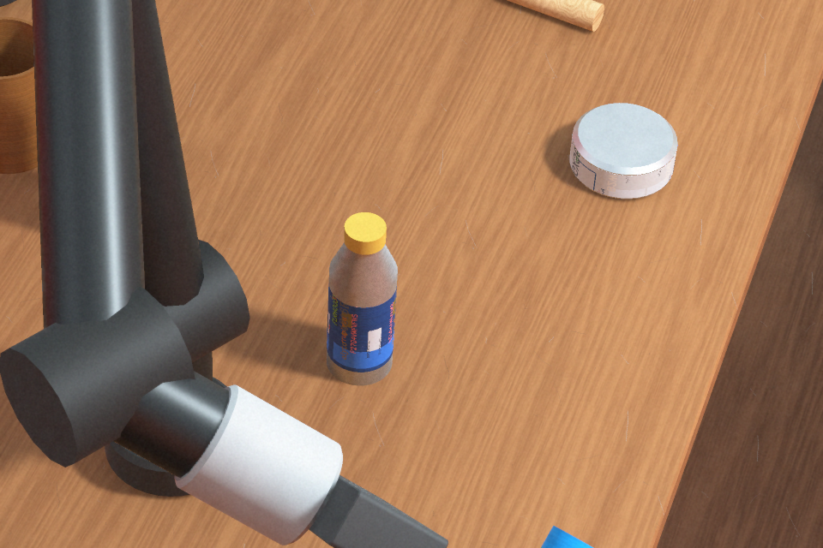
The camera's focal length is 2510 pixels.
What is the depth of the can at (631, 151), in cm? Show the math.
Actual size ≈ 8.4 cm
Endpoints: (571, 144), (674, 157)
Size in the image = √((674 − 571)² + (157 − 144)²) = 104 px
Depth = focal length × actual size ÷ size in the image = 2510 × 8.4 ÷ 104 = 202.7 cm
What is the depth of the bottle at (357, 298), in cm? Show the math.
Actual size ≈ 4.8 cm
Endpoints: (328, 297), (395, 300)
Size in the image = √((395 − 328)² + (300 − 297)²) = 67 px
Depth = focal length × actual size ÷ size in the image = 2510 × 4.8 ÷ 67 = 179.8 cm
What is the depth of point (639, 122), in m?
2.038
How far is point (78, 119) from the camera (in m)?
1.429
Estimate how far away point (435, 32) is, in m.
2.158
